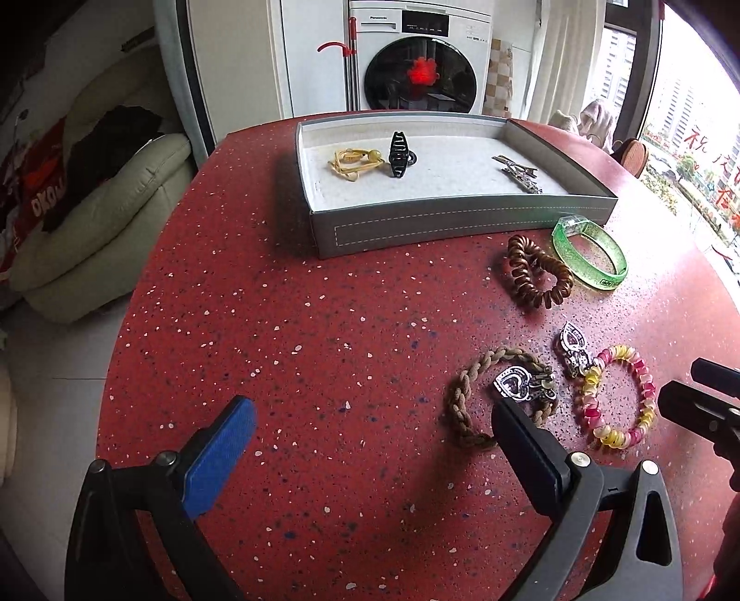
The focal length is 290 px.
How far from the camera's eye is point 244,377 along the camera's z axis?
0.135 m

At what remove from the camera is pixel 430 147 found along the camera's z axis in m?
0.282

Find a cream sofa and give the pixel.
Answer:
(105, 222)

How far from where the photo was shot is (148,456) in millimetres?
106

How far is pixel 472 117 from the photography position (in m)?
0.296

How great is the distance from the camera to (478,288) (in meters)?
0.164

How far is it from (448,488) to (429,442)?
0.023m

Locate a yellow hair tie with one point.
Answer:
(353, 162)

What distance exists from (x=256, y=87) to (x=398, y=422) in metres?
1.001

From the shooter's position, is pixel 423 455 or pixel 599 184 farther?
pixel 599 184

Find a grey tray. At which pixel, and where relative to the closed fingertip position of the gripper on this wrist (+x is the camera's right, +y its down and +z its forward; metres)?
[463, 222], offset (0.061, -0.098, 0.048)

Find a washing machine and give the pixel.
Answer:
(419, 60)

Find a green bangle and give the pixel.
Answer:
[611, 276]

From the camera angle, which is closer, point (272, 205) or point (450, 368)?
point (450, 368)

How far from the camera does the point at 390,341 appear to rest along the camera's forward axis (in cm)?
14.5

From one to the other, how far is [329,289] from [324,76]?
3.939 ft

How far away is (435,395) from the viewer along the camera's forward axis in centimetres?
12.8

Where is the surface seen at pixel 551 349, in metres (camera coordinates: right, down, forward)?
(0.101, 0.019, 0.139)

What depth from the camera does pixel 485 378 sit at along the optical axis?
0.430 ft

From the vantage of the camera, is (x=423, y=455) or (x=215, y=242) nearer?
(x=423, y=455)

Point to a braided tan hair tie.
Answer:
(463,393)

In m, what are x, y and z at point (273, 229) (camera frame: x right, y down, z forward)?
(-0.077, -0.067, 0.203)

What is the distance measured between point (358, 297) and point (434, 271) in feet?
0.164
